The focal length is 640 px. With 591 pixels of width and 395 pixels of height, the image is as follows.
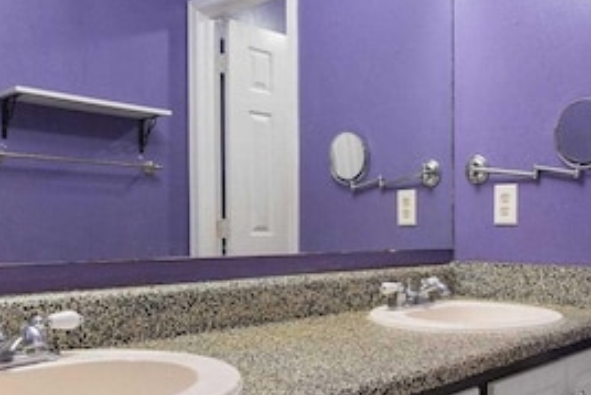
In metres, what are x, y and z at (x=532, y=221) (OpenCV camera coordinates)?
(0.67, 0.07, 1.71)

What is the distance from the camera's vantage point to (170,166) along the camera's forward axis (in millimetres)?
1359

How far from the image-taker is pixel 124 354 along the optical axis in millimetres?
1053

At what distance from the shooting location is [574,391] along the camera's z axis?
126cm

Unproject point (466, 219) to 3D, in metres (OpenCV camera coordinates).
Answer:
(0.53, 0.07, 1.89)

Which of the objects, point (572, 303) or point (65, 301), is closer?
point (65, 301)

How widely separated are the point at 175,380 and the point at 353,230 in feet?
2.76

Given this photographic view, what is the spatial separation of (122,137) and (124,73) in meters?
0.12

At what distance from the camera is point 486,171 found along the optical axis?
1.83 meters

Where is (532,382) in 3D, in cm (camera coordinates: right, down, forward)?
(45, 36, 114)

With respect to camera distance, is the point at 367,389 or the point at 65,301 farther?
the point at 65,301

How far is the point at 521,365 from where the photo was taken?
114 cm

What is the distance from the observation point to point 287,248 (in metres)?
1.57

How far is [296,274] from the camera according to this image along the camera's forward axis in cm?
157

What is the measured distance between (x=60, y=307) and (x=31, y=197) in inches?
8.0

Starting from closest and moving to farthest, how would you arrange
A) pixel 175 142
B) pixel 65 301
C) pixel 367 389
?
pixel 367 389 < pixel 65 301 < pixel 175 142

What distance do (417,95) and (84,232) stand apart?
1.06 metres

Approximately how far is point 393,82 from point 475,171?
14.0 inches

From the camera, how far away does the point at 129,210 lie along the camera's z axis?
1.30 m

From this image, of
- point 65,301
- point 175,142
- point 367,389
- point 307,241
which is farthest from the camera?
point 307,241

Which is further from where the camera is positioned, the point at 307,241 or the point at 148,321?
the point at 307,241

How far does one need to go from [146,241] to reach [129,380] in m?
0.35

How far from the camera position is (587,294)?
5.04 ft
